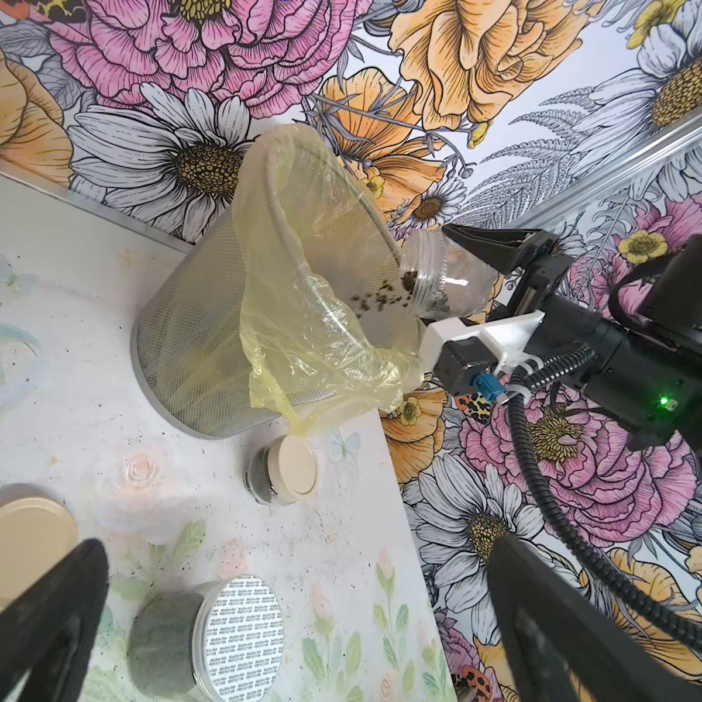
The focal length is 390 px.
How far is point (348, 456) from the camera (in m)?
0.73
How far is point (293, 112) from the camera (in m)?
0.51
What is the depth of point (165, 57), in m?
0.42
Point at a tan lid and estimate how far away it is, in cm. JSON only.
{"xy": [25, 537], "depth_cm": 31.8}
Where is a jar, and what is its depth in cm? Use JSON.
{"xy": [208, 635], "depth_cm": 29.7}
